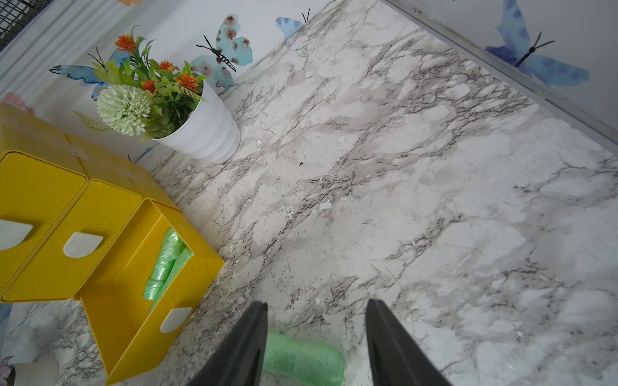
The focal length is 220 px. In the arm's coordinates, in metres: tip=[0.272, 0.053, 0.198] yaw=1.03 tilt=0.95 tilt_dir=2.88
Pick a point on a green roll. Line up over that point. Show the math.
Green roll: at (302, 357)
Spot straight below the gripper: (370, 305)
Offset right in the picture: about -0.075 m
Offset up in the picture: about -0.050 m
Picture right, in the arm's axes = (cos(yaw), sin(yaw)) = (cos(1.03), sin(1.03)) = (0.515, 0.857)
Picture up, in the arm's axes = (-sin(yaw), cos(yaw)) = (-0.857, 0.515)
Move = offset right * picture right + offset up * picture up = -0.075 * (0.515, 0.857) + (-0.050) * (-0.857, 0.515) = (0.004, -0.090) m
Goal = tip + move = (0.272, 0.053) + (0.004, -0.090) = (0.276, -0.037) m
Length of the move = sqrt(0.004^2 + (-0.090)^2) = 0.090 m
Lined up to begin with (within 0.02 m)? 0.090 >= 0.02, so no
